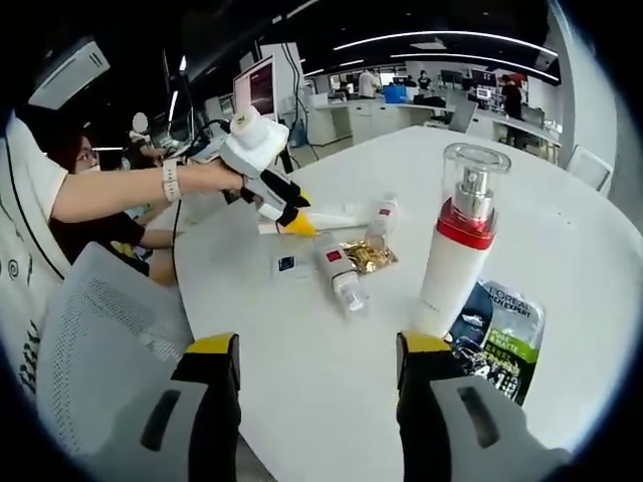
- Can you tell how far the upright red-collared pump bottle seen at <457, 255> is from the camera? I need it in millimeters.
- 105 millimeters
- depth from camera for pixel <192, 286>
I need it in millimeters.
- 291 millimeters
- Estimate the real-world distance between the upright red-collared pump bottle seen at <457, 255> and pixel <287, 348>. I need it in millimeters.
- 175 millimeters
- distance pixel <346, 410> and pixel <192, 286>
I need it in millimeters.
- 283 millimeters
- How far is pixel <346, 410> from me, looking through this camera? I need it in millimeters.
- 134 millimeters
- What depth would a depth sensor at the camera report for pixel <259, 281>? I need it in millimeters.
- 276 millimeters
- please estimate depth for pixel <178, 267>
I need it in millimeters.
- 337 millimeters
